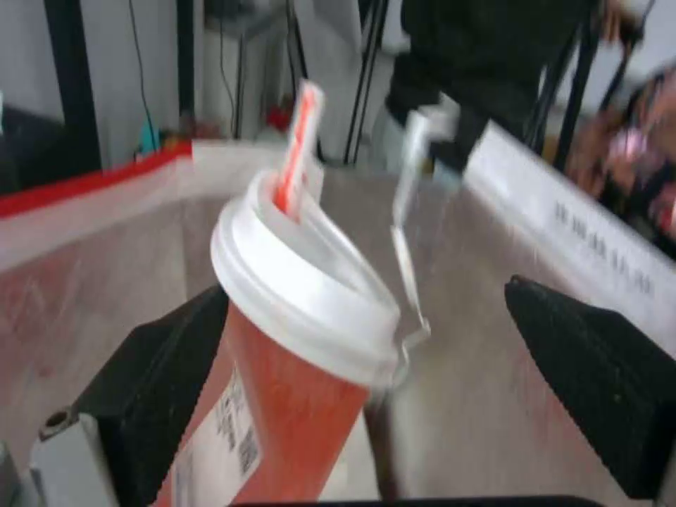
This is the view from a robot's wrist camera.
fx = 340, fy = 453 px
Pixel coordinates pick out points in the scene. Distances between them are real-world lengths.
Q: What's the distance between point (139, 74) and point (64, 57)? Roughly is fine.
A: Looks like 32 cm.
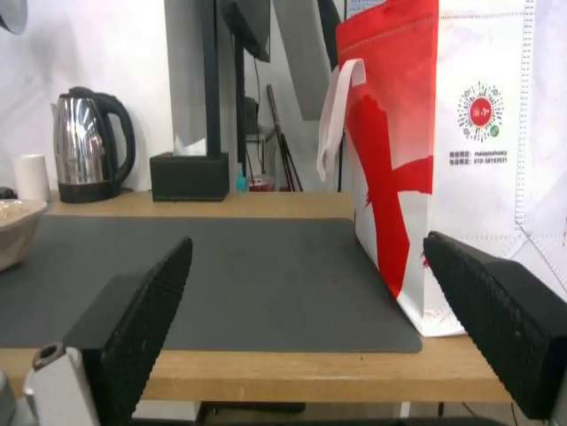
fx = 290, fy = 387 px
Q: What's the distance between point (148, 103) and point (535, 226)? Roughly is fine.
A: Looks like 94 cm.
